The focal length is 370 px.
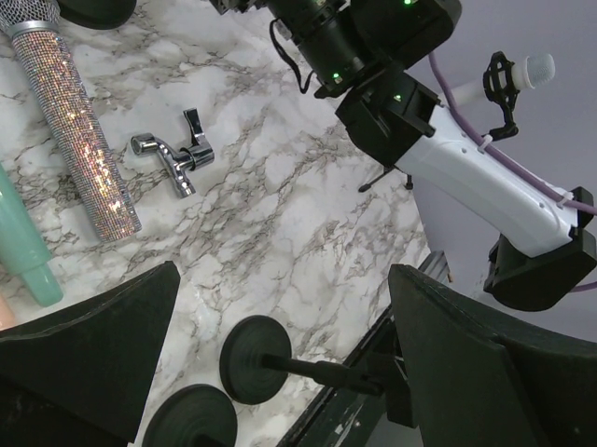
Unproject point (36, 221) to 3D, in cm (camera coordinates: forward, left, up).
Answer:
(31.9, 23.3, 0.6)

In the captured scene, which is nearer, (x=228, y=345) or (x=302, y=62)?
(x=228, y=345)

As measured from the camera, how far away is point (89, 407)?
86 mm

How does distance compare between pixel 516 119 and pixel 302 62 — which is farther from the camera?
pixel 516 119

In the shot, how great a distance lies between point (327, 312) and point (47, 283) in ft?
1.292

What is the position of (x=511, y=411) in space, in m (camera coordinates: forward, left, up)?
(0.065, -0.038, -0.033)

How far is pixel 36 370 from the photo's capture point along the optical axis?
6.9 centimetres

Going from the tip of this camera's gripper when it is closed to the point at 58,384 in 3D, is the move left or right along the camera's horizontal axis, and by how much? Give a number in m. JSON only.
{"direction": "left", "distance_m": 0.044}

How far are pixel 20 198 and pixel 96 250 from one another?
7.9 cm

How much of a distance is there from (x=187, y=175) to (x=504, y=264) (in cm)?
38.0

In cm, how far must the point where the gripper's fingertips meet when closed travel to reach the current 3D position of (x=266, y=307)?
36.3

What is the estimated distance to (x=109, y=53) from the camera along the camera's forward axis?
0.380 meters

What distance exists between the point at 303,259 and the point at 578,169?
56.1 centimetres

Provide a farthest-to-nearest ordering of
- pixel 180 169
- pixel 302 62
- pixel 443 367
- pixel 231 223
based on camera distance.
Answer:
pixel 302 62, pixel 231 223, pixel 180 169, pixel 443 367

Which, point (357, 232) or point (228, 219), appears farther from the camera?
point (357, 232)

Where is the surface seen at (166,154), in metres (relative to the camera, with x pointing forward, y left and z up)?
(0.396, 0.146, 0.080)

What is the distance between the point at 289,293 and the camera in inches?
20.94

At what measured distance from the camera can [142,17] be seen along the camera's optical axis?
411 mm

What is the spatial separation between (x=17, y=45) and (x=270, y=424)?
1.615 feet

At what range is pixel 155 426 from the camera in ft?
1.195

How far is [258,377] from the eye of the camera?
0.455 meters

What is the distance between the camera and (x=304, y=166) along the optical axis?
23.07 inches

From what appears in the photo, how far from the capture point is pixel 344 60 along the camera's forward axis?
0.309 metres

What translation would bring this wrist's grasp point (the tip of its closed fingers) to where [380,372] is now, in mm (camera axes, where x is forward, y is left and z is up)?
(160, -74, -104)

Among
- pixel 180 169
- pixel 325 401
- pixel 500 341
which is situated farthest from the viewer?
pixel 325 401

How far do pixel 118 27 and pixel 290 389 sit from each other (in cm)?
49.7

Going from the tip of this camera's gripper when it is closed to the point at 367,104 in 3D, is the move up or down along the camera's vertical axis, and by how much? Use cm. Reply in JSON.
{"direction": "up", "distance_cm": 12.6}
